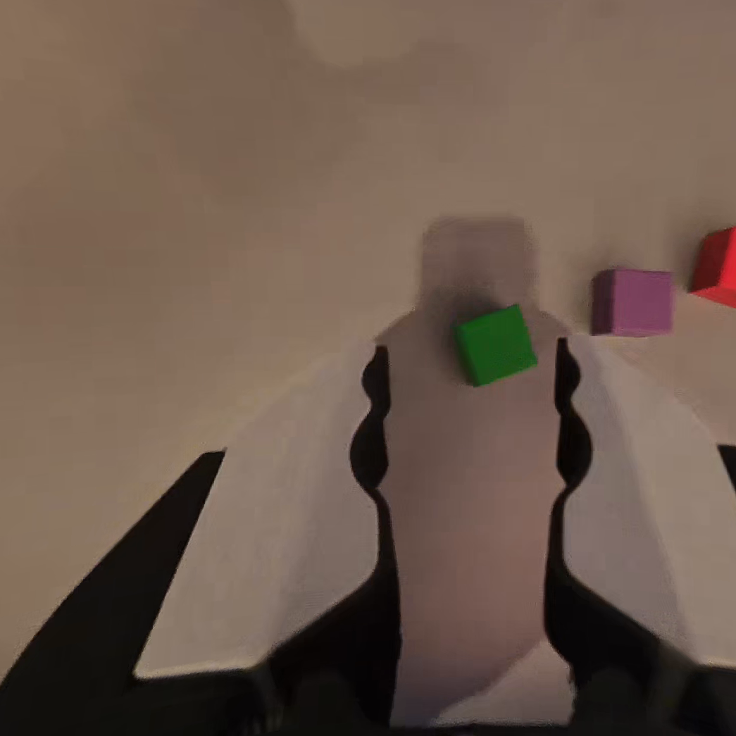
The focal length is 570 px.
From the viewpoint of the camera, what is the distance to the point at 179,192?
239 mm

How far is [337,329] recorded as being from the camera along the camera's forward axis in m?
0.23

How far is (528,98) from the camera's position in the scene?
0.23 m

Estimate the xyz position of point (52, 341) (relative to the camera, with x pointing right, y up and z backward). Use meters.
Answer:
(-0.113, 0.010, -0.241)

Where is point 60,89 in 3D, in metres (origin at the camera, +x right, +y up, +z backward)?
(-0.109, 0.104, -0.242)

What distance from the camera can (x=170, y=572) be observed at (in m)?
0.08

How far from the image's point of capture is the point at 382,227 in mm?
235

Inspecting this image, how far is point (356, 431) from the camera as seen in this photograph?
0.10 meters

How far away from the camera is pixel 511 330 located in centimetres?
20.7

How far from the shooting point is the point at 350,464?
9.3cm

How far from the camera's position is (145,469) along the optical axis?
0.24 m

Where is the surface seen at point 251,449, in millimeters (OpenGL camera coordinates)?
(-18, -14, -100)
